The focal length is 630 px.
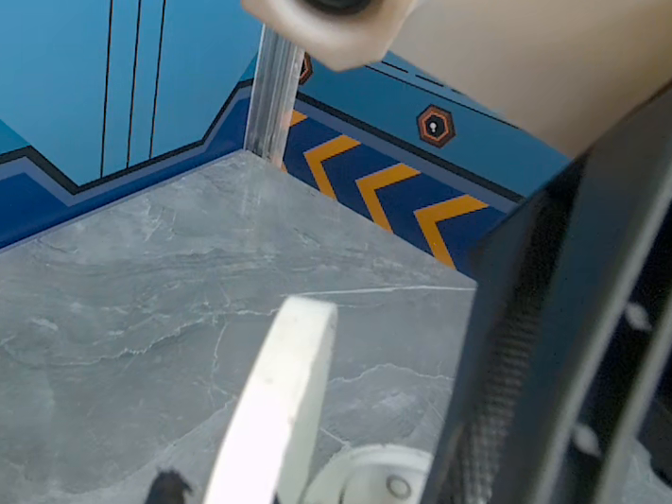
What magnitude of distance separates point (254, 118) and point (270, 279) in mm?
302

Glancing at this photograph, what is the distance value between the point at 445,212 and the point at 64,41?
46.7cm

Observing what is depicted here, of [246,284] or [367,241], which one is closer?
[246,284]

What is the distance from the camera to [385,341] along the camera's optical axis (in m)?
0.60

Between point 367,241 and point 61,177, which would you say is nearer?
point 61,177

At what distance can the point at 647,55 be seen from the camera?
121mm

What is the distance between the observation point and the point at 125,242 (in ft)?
2.00

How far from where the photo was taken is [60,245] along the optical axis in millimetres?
580

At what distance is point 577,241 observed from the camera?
9.8 centimetres

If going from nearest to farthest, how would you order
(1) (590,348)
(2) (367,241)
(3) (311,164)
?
(1) (590,348) < (2) (367,241) < (3) (311,164)

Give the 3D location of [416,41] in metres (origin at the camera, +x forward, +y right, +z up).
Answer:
(0.133, 0.016, 0.041)

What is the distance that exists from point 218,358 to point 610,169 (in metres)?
0.46

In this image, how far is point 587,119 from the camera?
0.439 ft

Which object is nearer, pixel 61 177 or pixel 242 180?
pixel 61 177

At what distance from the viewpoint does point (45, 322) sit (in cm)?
50.2

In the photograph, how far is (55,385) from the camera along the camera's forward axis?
0.46 meters

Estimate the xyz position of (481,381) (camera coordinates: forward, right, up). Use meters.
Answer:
(0.104, 0.020, -0.017)

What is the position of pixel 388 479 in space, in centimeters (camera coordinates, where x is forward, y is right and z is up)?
(12.1, 0.7, -3.6)

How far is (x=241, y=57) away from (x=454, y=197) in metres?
0.30

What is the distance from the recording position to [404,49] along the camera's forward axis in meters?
0.14

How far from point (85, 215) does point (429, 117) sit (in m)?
0.41

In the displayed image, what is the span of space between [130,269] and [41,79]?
7.30 inches

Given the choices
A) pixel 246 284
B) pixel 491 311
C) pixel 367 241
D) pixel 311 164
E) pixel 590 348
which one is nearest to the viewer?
pixel 590 348
